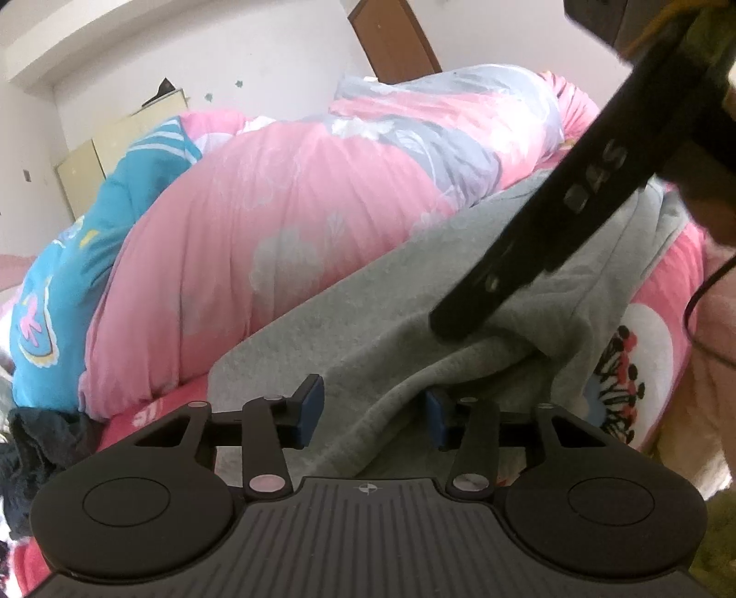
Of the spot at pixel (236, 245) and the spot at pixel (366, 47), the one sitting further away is the spot at pixel (366, 47).
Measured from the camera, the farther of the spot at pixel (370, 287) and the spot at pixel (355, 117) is the spot at pixel (355, 117).
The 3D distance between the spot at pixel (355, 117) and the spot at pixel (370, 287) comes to 402mm.
